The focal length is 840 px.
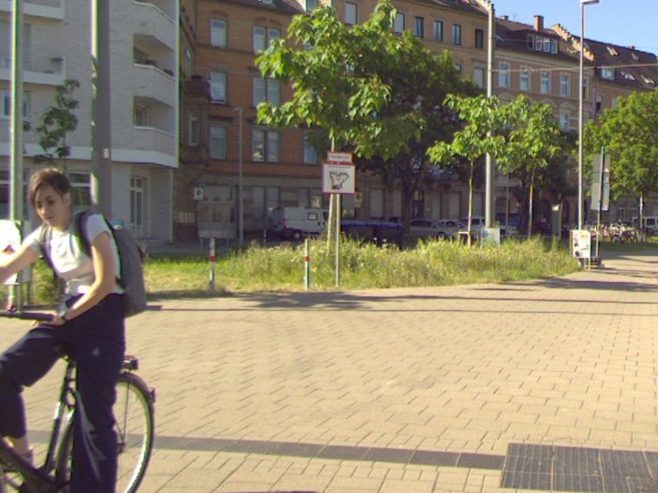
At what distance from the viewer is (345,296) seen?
14702mm

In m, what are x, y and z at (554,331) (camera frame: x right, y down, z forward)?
(2.88, 1.06, 10.52)

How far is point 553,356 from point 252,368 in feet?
10.1

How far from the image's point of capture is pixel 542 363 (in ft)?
27.2

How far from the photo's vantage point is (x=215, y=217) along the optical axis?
6324cm

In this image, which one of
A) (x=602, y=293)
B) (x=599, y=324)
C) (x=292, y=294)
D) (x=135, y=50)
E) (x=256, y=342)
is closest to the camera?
(x=256, y=342)

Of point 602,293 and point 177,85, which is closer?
point 602,293

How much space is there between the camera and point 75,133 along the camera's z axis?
39.5 m

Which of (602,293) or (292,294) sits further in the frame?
(602,293)

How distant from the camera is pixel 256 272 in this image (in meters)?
19.4

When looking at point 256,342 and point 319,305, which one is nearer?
point 256,342

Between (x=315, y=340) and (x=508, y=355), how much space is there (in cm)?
230

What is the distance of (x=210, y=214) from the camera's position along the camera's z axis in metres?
59.3

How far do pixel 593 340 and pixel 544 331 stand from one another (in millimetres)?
835

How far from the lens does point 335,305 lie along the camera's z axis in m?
13.4

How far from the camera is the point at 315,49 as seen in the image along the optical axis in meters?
18.7

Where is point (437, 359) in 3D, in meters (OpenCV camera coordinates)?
(1.11, 1.11, 8.56)

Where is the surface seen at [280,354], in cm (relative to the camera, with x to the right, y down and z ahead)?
(-47, 108, 896)

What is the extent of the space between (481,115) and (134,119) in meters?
23.8

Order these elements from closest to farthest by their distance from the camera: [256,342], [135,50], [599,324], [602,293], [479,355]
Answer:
[479,355] → [256,342] → [599,324] → [602,293] → [135,50]

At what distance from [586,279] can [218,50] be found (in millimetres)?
43406

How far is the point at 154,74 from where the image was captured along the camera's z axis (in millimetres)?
41368

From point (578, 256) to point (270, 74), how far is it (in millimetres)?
11629
